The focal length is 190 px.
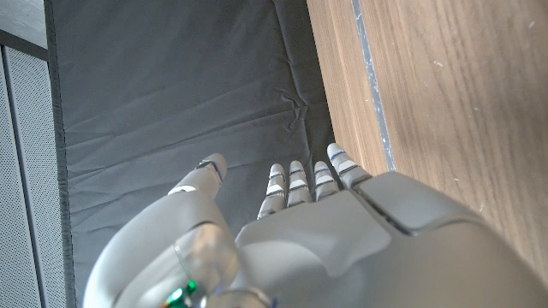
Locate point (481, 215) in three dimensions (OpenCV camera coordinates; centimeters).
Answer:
(14.5, 3.5, 13.1)

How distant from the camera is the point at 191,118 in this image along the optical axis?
1.775 feet

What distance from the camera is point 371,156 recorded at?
0.978ft

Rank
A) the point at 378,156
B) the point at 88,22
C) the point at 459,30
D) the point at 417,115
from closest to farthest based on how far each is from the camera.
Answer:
the point at 459,30, the point at 417,115, the point at 378,156, the point at 88,22

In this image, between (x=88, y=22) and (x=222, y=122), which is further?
(x=88, y=22)

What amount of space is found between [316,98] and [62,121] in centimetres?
79.8

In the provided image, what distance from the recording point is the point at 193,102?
545 mm

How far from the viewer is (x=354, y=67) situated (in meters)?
0.29

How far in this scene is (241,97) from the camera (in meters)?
0.53

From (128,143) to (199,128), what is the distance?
22.6 cm

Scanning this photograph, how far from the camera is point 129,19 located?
1.996 feet

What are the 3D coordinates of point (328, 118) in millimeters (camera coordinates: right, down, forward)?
(153, -98, 499)

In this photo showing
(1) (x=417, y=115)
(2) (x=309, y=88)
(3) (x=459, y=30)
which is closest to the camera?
(3) (x=459, y=30)

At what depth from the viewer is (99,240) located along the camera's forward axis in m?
0.55

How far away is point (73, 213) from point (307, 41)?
2.704 ft

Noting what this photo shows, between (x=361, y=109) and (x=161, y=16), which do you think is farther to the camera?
(x=161, y=16)

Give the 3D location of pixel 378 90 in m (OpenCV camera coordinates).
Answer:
(0.133, -0.078, 0.235)

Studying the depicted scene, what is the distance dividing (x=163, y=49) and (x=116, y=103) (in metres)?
0.21

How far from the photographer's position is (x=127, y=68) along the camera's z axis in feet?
1.95

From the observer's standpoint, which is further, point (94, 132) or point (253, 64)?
point (94, 132)

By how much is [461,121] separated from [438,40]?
0.06 metres

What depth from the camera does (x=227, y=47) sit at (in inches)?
21.46

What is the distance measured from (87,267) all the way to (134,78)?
1.736 feet
